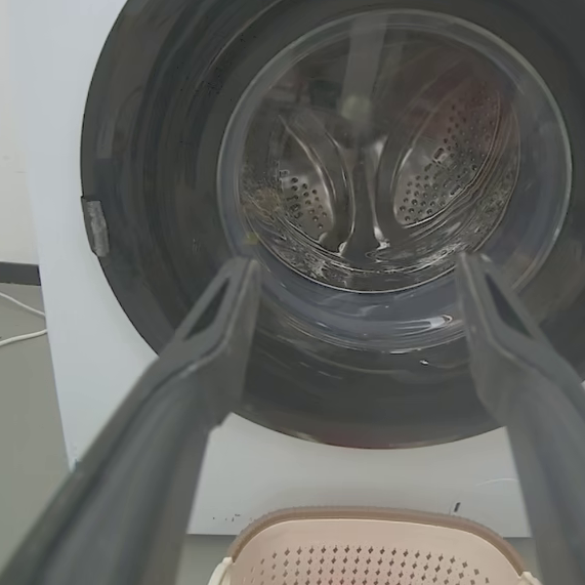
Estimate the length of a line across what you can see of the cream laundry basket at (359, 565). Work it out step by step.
Real span ≈ 29.1 cm
Edge pixels: (219, 565), (523, 565)
Span in the image = 523 − 219 = 304 px
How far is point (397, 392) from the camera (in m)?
0.484
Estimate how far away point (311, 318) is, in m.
0.493
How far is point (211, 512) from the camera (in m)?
0.579
